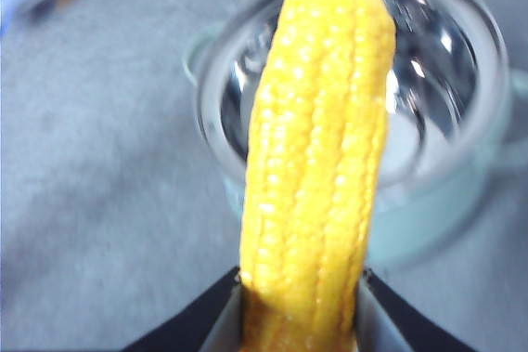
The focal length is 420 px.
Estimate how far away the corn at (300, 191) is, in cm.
11.4
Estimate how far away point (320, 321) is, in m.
0.115
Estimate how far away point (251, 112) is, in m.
0.377
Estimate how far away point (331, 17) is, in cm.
10.6
